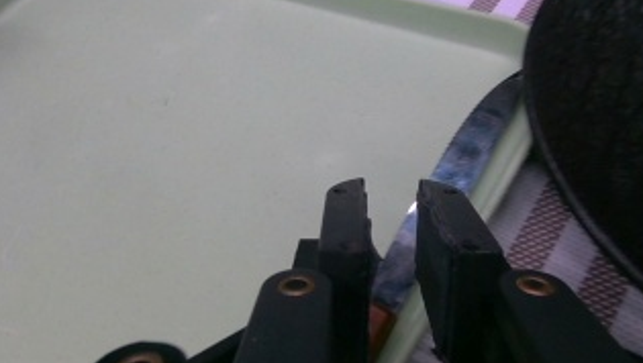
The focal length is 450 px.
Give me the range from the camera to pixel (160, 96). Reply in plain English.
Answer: About 22.9 centimeters from the camera.
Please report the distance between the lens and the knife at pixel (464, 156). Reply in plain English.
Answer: Around 15.0 centimeters.
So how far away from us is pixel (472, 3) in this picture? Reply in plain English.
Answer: Depth: 20.2 centimeters.
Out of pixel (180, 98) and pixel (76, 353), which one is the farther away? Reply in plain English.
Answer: The farther one is pixel (180, 98).
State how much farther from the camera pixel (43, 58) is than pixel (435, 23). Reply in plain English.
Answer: That's about 10.0 centimeters.
